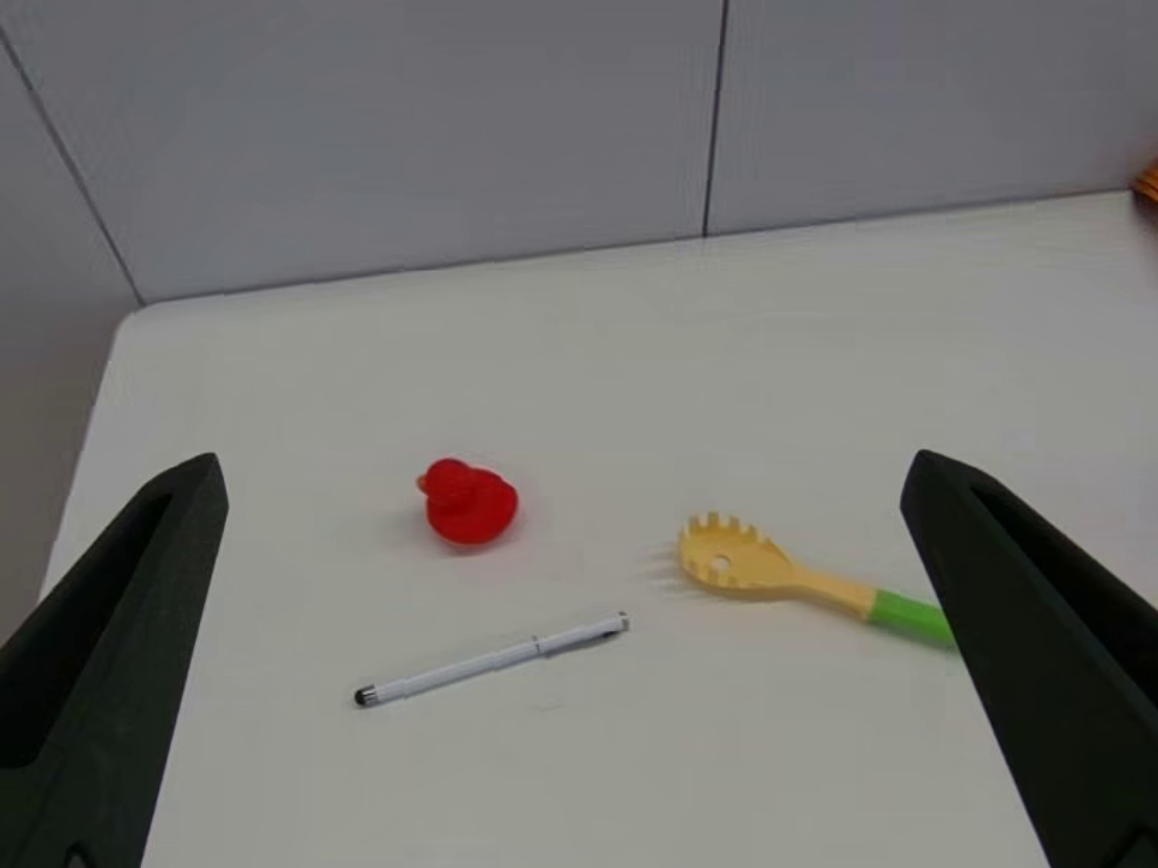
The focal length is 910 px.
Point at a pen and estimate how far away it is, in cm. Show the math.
Pixel: (541, 646)
Edge pixels: (355, 699), (628, 621)
Size in pixels = sqrt((628 - 355)^2 + (699 - 621)^2) = 284 px
Real size ≈ 14.0 cm
Distance = focal length * real size / size in pixels = 910 * 14.0 / 284 = 44.9 cm
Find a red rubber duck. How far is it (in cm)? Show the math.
Pixel: (472, 502)
Edge pixels: (419, 488), (511, 521)
Size in pixels = sqrt((511 - 419)^2 + (521 - 488)^2) = 98 px
Real size ≈ 5.1 cm
Distance = focal length * real size / size in pixels = 910 * 5.1 / 98 = 47.4 cm
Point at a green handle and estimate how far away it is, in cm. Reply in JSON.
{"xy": [905, 615], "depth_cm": 43.1}
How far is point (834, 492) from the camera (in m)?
0.495
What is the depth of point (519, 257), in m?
0.642
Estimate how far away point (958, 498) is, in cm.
11.1
